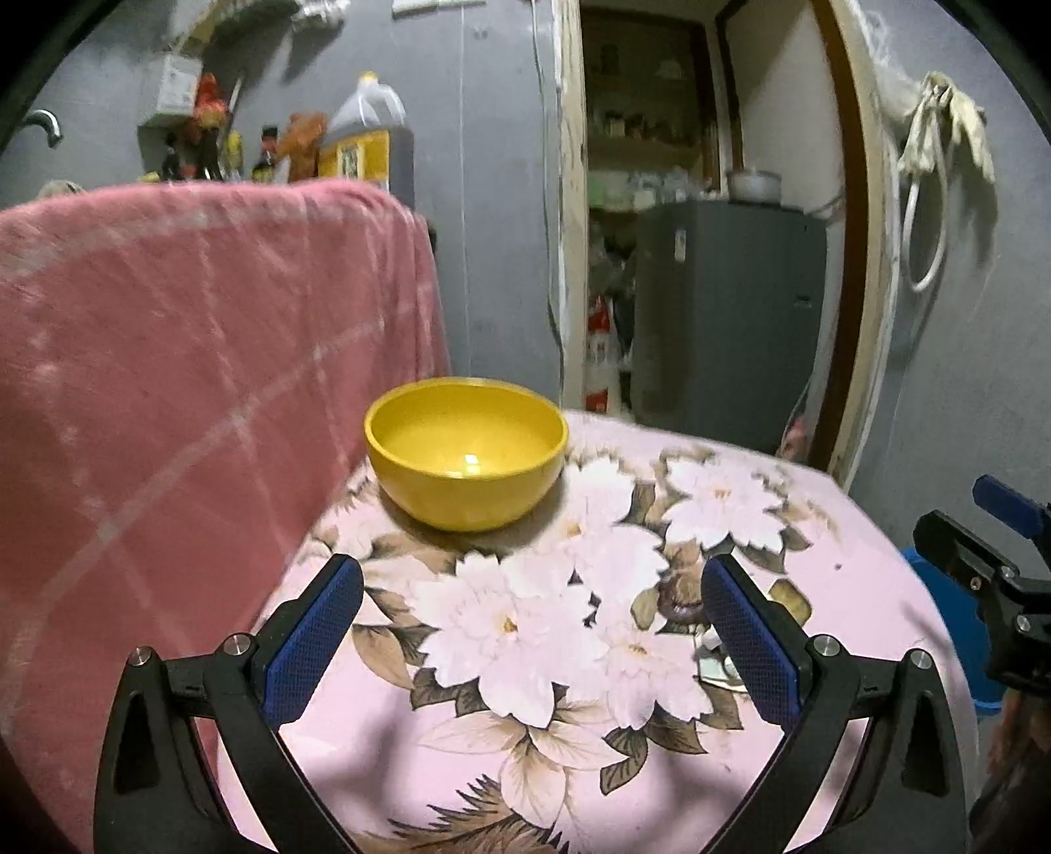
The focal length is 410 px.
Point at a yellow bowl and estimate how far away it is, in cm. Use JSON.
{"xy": [461, 452], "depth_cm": 31.9}
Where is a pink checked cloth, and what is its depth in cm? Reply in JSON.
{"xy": [198, 345], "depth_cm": 13.8}
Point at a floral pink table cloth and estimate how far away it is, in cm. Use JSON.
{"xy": [512, 695], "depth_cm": 15.8}
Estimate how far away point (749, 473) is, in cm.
30.0
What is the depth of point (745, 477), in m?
0.294
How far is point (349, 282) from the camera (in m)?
0.288
